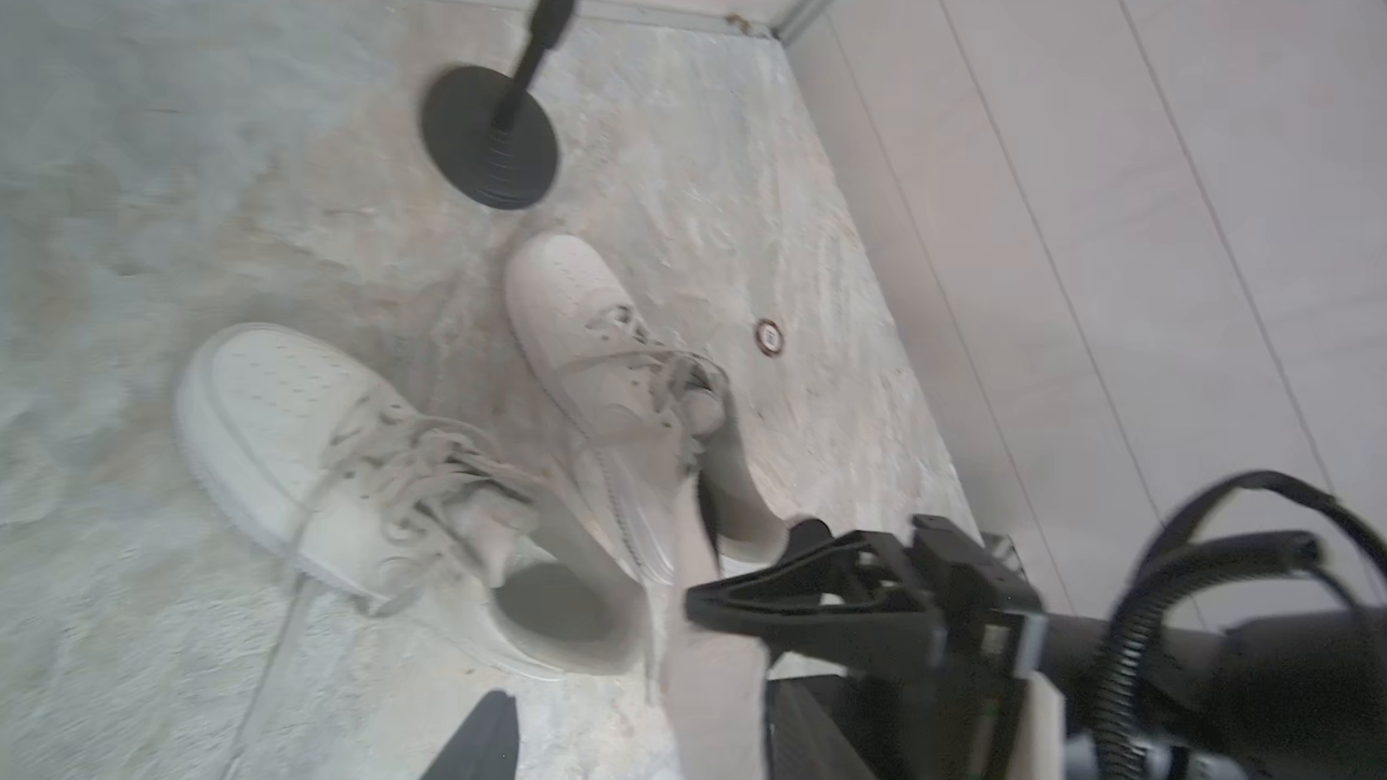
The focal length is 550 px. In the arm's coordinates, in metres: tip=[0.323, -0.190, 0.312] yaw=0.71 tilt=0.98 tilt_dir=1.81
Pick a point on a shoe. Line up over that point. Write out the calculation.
Shoe: pixel (327, 431)
Where the gripper would land: (371, 647)
Offset right in the image: about -0.046 m
Offset up in the image: about 0.098 m
Image right, in the arm's axes = (cos(yaw), sin(yaw)) = (cos(0.71), sin(0.71)) = (0.758, 0.652)
Image up, in the arm's axes = (-sin(yaw), cos(yaw)) = (-0.652, 0.758)
Move = offset right * image right + offset up * image up = -0.046 * (0.758, 0.652) + 0.098 * (-0.652, 0.758) = (-0.099, 0.044) m
Target = tip + move = (0.323, -0.190) + (-0.099, 0.044) = (0.224, -0.146) m
Distance to move = sqrt((-0.099)^2 + 0.044^2) = 0.108 m
Lined up already (within 0.02 m)? 0.108 >= 0.02, so no
